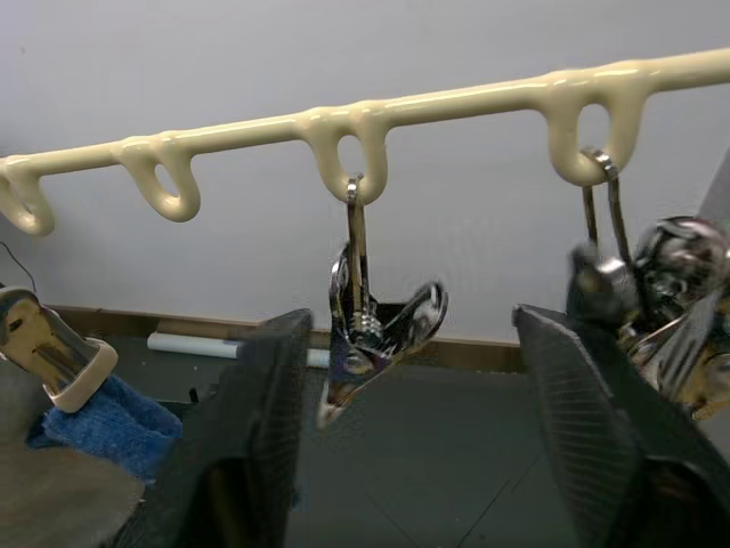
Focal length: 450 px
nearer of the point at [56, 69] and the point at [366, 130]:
the point at [366, 130]
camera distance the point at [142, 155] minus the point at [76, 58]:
-62.4 centimeters
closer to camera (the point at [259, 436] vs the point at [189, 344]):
the point at [259, 436]
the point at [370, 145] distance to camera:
11.9 centimeters
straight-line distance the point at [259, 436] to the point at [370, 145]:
8.0 centimeters
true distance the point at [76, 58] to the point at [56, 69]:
4.7 centimeters
